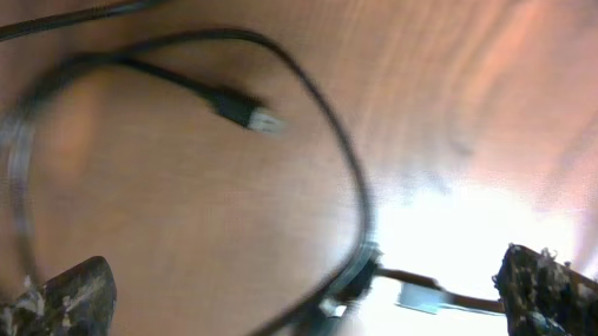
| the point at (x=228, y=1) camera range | 0.182 m |
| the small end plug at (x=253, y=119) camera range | 0.192 m |
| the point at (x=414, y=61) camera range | 0.189 m |
